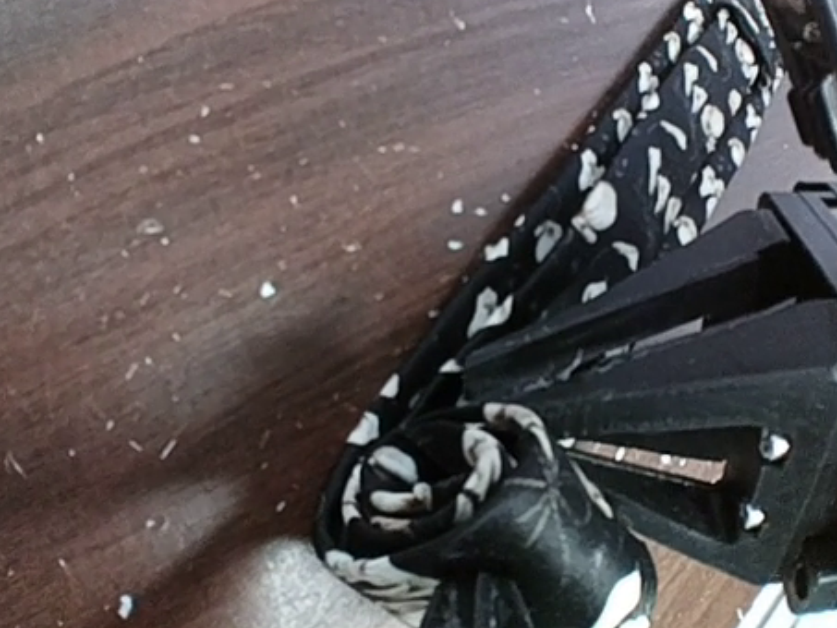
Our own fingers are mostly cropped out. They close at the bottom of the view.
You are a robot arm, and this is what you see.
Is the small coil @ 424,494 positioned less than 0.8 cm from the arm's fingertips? No
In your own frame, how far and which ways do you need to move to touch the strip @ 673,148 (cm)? 7.0 right; 4.2 up; 15.0 forward
